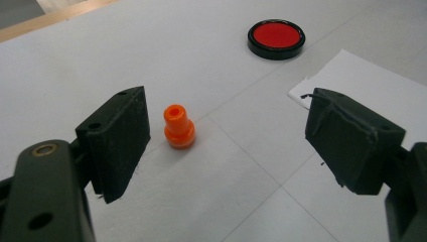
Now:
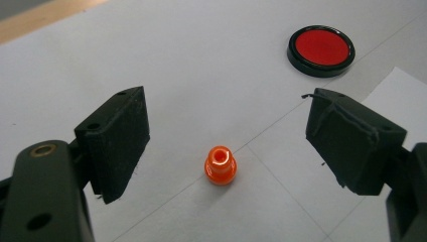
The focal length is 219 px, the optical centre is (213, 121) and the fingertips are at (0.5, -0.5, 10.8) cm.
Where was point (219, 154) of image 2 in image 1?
[174, 111]
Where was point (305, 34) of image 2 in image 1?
[261, 27]
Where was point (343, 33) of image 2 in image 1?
[294, 24]
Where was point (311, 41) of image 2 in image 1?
[267, 31]
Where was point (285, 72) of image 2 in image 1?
[245, 57]
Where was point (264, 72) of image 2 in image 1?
[226, 58]
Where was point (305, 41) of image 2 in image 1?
[262, 32]
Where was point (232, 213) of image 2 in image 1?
[190, 172]
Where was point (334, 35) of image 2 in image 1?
[286, 26]
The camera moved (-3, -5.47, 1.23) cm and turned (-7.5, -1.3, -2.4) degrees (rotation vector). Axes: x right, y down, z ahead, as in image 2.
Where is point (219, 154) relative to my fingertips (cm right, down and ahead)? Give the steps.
Match in image 1: (174, 111)
Lens distortion: small
With the camera's turn undone = (174, 111) rotated by (7.5, 1.3, 2.4) degrees = (180, 80)
Shift in y = 80 − 154 = -74 px
Pixels from centre = 80 − 121 = -41 px
Depth = (focal length × move down − pixels from centre × move ahead) / shift = (219 × (-5.47) − (-41) × 1.23) / (-74) = (-1197.93 − (-50.43)) / (-74) = -1147.5 / (-74) = 15.5 cm
Right of the camera = (x − centre x) × depth / focal length = (219 − 213) × 15.5 / 219 = 0.4 cm
Down from the camera = (y − centre y) × depth / focal length = (154 − 121) × 15.5 / 219 = 2.3 cm
Offset = (right, down, depth) − fingertips = (0.4, 2.3, 15.5) − (0.5, -0.5, 10.8) = (-0.1, 2.8, 4.7) cm
Is that point where the fingertips would close? no
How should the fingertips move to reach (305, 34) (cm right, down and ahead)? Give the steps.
Match in image 1: (261, 27)
Lens distortion: small
With the camera's turn undone = (261, 27) rotated by (7.5, 1.3, 2.4) degrees = (275, -7)
Shift in y = -7 − 34 = -41 px
Pixels from centre = -7 − 121 = -128 px
Depth = (focal length × move down − pixels from centre × move ahead) / shift = (219 × (-5.47) − (-128) × 1.23) / (-41) = (-1197.93 − (-157.44)) / (-41) = -1040.49 / (-41) = 25.4 cm
Right of the camera = (x − centre x) × depth / focal length = (305 − 213) × 25.4 / 219 = 10.7 cm
Down from the camera = (y − centre y) × depth / focal length = (34 − 121) × 25.4 / 219 = -10.1 cm
Offset = (right, down, depth) − fingertips = (10.7, -10.1, 25.4) − (0.5, -0.5, 10.8) = (10.2, -9.6, 14.6) cm
Is that point where the fingertips would close? no
